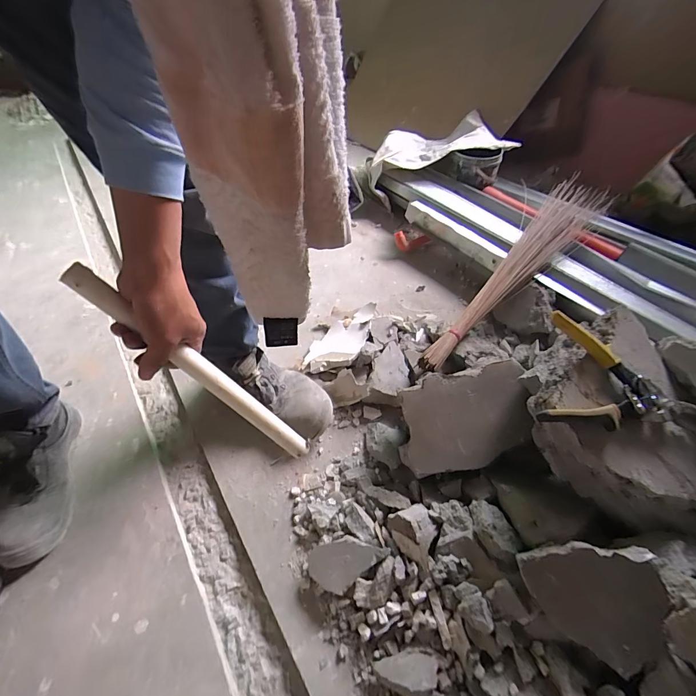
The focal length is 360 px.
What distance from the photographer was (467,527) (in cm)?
52.1

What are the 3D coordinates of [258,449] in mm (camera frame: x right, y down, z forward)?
(-171, 193, 686)

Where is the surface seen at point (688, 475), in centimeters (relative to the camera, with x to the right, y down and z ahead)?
(43.5, 16.3, 46.1)

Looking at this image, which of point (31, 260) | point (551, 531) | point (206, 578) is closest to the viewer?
point (551, 531)

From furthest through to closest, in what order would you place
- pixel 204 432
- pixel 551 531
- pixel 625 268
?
pixel 625 268 → pixel 204 432 → pixel 551 531

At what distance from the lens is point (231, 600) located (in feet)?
1.756

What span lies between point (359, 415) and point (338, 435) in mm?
58

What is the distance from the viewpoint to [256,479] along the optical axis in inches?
25.31

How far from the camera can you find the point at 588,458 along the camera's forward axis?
1.502 ft

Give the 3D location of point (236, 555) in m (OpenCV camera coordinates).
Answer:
(-0.177, 0.330, 0.574)

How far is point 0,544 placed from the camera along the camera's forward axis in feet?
1.680

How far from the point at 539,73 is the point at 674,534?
155.7cm

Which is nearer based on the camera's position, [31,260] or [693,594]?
[693,594]

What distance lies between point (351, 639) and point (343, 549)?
4.20 inches

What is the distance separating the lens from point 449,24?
156.3cm

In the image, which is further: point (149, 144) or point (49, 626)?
point (49, 626)

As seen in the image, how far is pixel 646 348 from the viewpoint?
1.868 ft

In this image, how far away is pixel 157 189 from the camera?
1.137ft

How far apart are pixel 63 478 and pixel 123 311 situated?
416 millimetres

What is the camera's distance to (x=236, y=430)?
0.716 meters

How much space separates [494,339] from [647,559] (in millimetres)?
519

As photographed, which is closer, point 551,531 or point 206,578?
point 551,531

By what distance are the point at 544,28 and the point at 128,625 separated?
205.5 cm
